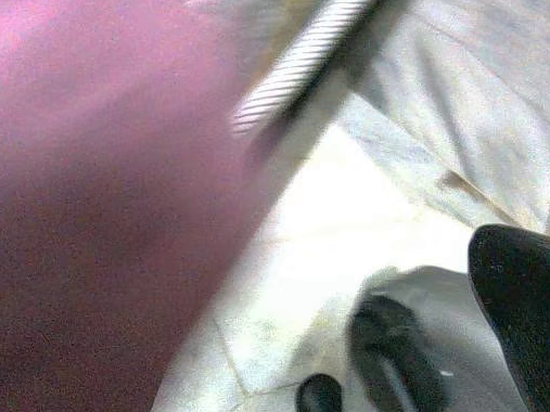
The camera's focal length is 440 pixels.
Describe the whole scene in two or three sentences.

The camera looks at a pale, marbled, tiled surface with a bright patch in the middle. A big blurred mauve shape covers much of the left side, and a ribbed silvery piece sticks out near the top. Black rounded shapes and a greyish area sit toward the bottom and right.

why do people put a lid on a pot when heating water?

It keeps the heat in, so the water boils sooner.

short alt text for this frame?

Blurry wrist-camera view of pale tiles

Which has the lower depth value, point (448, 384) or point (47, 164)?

Looks like point (47, 164).

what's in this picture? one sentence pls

A blurry, tilted view of a pale tiled surface, with a large out-of-focus pinkish-purple shape on the left, a ribbed silvery strip at the top and some dark objects at the lower right.

